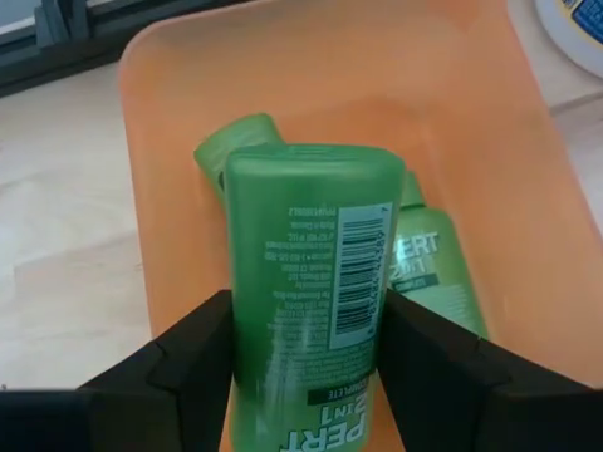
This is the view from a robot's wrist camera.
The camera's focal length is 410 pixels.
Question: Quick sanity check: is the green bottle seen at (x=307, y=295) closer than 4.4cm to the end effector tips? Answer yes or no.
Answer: Yes.

